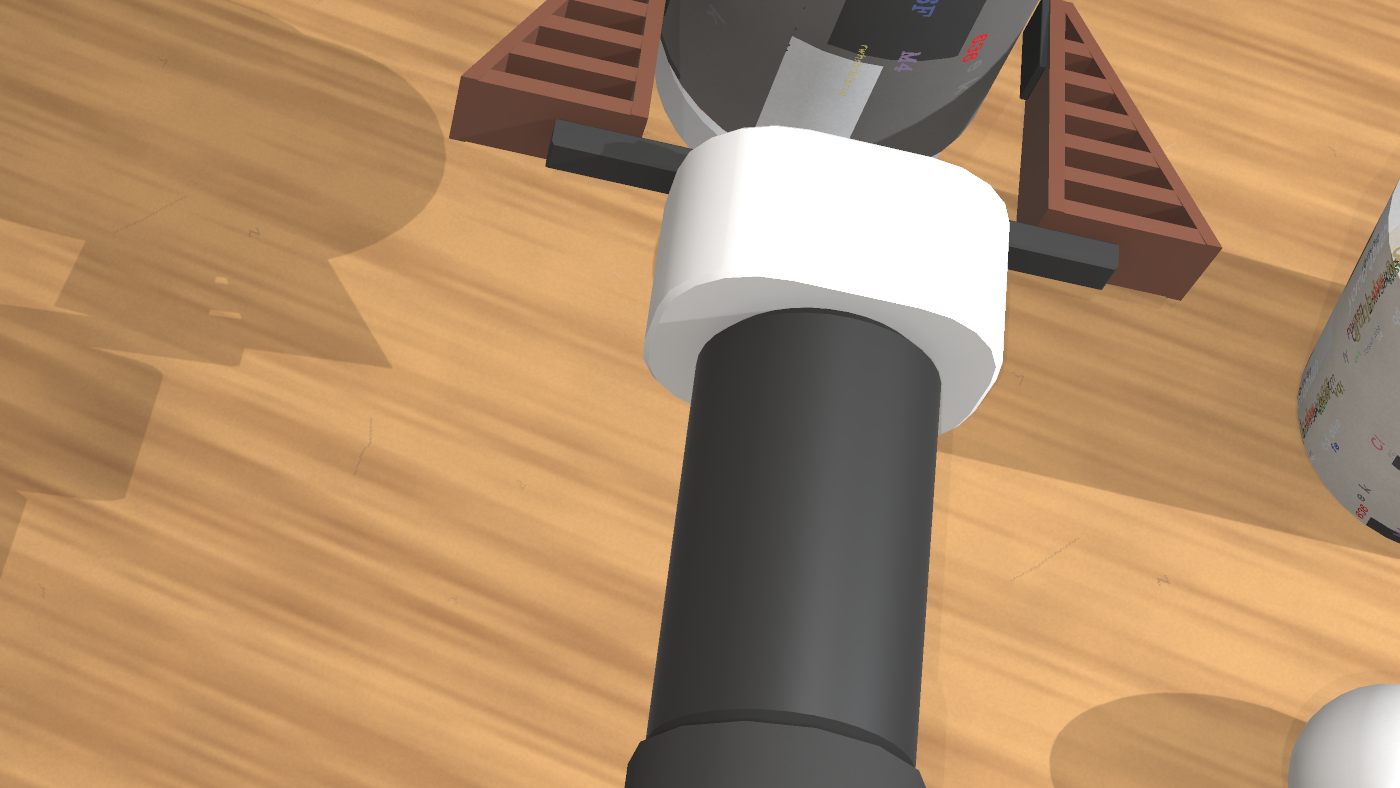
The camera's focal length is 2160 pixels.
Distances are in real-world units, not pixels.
The segment joining the spot at (903, 236) and the spot at (1019, 32) has a length of 8 cm.
From the look of it, the spot at (1019, 32) is 43 cm from the camera.
The distance from the camera to the spot at (480, 118) comes out to 40 cm.
From the viewpoint of this photo, the spot at (899, 721) is 34 cm away.
The distance from the camera to the spot at (680, 1) is 44 cm.
The spot at (886, 628) sits 35 cm from the camera.
The z-distance from the camera to the spot at (807, 610) is 34 cm.
